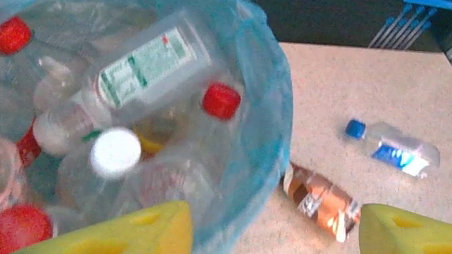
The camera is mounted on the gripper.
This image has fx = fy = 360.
If this photo were rotated 180 degrees, would the white cap near <115, 153> end up right of centre? yes
In the camera's image, would moving the red cap near <10, 35> straight to the right head it toward the white cap near <115, 153>? yes
